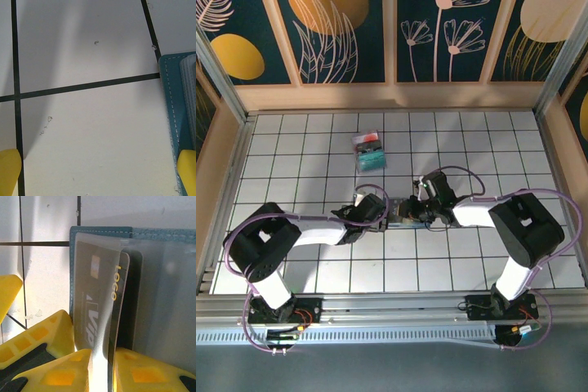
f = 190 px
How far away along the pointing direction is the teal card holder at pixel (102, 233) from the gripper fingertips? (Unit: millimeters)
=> 44 millimetres
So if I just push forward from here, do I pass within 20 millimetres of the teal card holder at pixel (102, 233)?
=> no
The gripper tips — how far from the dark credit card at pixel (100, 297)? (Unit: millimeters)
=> 30 millimetres
